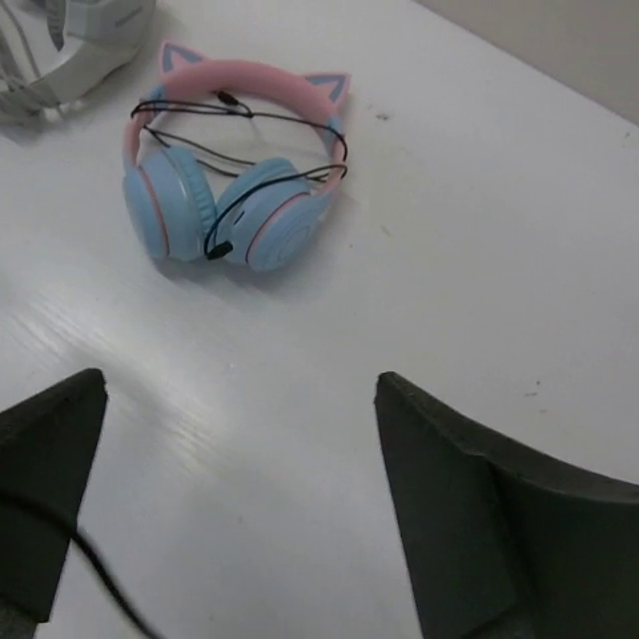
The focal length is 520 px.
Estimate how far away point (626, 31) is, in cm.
43.1
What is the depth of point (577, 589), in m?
0.058
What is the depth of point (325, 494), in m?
0.365
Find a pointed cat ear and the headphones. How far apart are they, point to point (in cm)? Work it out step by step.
Pointed cat ear: pixel (176, 56), depth ≈ 45.4 cm
Headphones: pixel (260, 225), depth ≈ 35.6 cm
Offset across the image ≈ 18.1 cm
Depth offset = 45.4 − 35.6 = 9.8 cm
Total distance = √(offset across the image² + depth offset²) = √(18.1² + 9.8²) = 20.6 cm
